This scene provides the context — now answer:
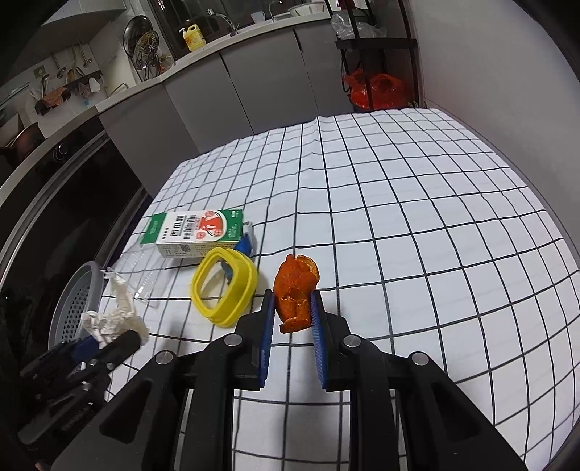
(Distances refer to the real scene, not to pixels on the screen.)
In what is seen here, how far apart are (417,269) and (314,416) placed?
0.144 m

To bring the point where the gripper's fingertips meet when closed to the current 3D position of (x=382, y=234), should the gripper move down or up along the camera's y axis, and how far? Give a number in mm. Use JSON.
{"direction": "up", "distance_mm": 48}

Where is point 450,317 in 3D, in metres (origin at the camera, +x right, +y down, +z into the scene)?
(0.123, 0.055, 0.134)

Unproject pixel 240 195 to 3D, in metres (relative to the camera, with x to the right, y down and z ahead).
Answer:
(-0.075, -0.076, 0.319)

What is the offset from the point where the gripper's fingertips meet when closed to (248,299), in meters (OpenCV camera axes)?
(-0.037, 0.007, 0.052)

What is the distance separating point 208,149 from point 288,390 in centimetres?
127.4

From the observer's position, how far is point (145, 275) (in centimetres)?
27.2

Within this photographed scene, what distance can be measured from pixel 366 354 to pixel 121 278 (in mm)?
192

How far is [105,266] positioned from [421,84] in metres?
1.186

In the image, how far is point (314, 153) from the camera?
1.098 ft

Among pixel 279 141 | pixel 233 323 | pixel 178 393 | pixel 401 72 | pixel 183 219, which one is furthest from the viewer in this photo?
pixel 401 72

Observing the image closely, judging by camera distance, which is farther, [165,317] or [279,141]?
[279,141]

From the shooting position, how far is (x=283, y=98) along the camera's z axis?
2.937 feet

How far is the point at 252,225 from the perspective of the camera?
0.265 m

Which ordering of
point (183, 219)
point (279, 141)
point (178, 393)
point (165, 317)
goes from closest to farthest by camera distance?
point (178, 393)
point (165, 317)
point (183, 219)
point (279, 141)

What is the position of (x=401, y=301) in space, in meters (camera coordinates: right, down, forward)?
(0.087, 0.043, 0.158)

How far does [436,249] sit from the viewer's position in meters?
0.174

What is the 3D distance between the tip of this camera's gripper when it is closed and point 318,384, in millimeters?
65

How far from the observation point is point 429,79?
437 millimetres

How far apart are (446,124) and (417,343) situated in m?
0.419

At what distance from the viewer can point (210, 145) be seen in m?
1.105

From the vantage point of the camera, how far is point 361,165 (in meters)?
0.284

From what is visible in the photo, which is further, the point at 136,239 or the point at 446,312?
the point at 136,239

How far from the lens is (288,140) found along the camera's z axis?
39.9 centimetres

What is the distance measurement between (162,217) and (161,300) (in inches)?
4.00

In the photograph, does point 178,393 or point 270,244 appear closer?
point 178,393

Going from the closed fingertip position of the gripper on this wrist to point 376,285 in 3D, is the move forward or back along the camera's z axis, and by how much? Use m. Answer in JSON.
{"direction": "forward", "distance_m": 0.044}
